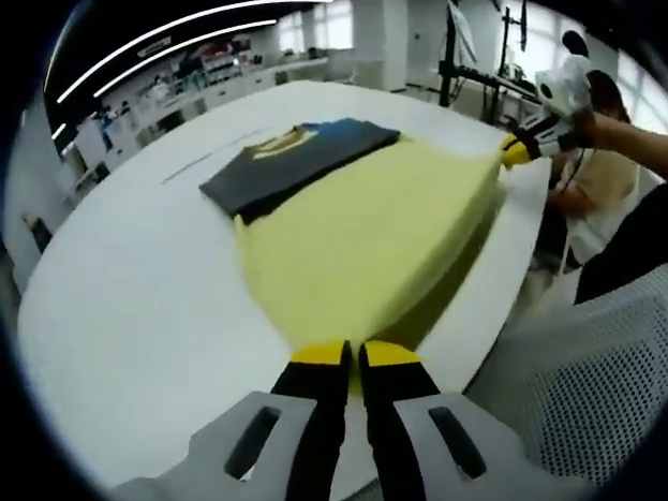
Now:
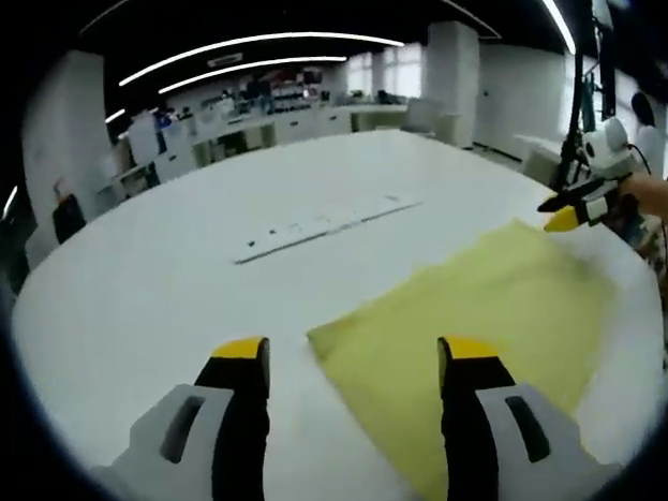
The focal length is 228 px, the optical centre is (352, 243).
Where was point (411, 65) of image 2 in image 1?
[341, 19]
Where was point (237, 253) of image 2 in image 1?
[166, 177]
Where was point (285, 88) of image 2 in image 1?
[217, 60]
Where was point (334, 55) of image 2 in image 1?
[263, 19]
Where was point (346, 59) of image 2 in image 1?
[276, 21]
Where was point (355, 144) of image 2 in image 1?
[255, 99]
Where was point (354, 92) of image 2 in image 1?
[285, 52]
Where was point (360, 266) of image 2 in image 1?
[221, 161]
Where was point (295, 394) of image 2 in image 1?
[178, 212]
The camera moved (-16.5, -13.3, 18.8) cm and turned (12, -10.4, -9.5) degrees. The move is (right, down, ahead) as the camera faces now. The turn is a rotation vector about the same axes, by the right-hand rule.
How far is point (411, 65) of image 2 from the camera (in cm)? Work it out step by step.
In image 1: (341, 19)
Lens distortion: too large to triangulate
Depth ≈ 404.5 cm
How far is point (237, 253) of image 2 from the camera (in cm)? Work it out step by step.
In image 1: (166, 177)
Lens distortion: too large to triangulate
Depth ≈ 26.3 cm
